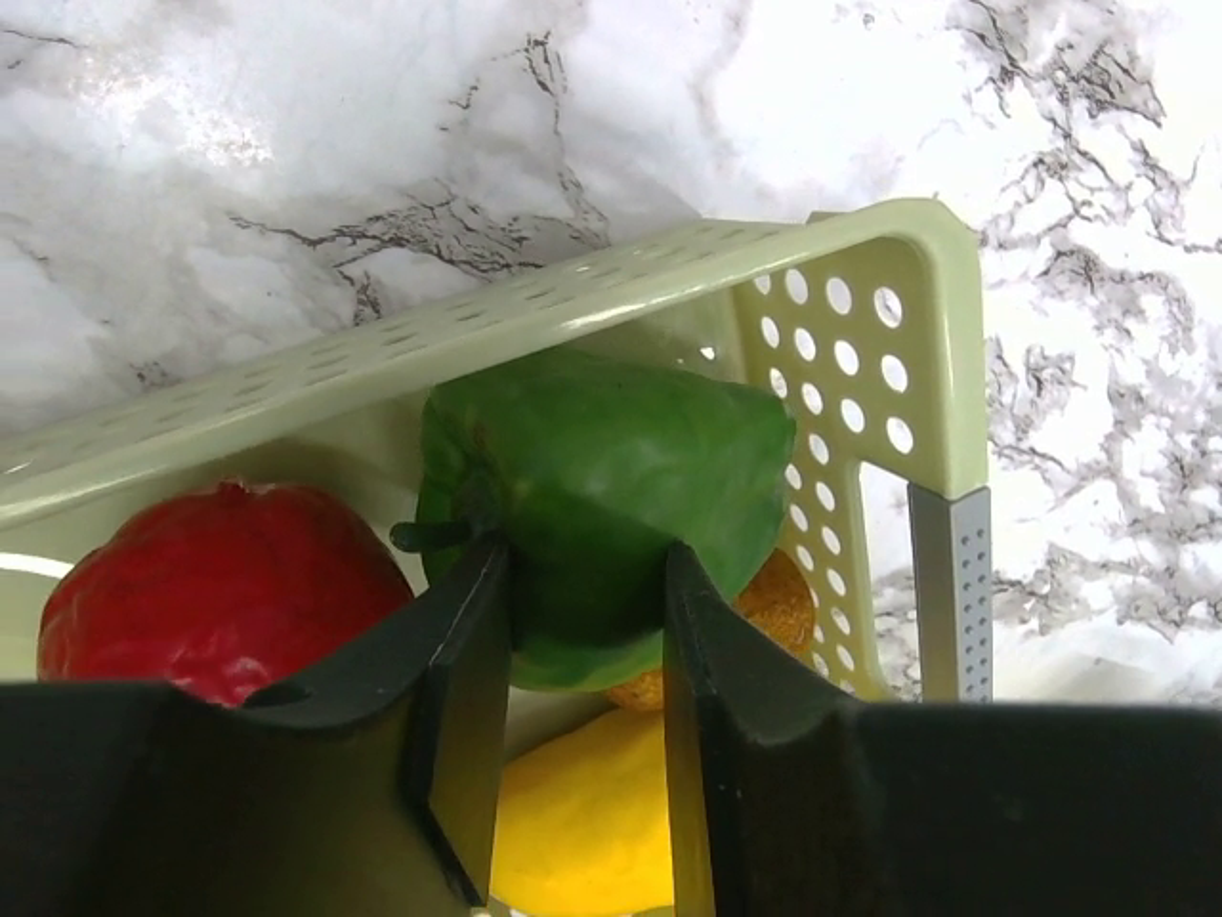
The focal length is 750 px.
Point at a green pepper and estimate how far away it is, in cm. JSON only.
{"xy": [600, 459], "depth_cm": 13.0}
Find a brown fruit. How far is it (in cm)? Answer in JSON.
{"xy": [778, 602], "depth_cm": 21.0}
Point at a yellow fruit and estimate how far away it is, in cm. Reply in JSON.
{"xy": [583, 820], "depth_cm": 5.5}
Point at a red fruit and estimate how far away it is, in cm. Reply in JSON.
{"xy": [222, 591], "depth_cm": 14.0}
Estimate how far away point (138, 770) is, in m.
0.032
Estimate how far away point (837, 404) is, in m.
0.179
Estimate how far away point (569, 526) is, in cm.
13.2
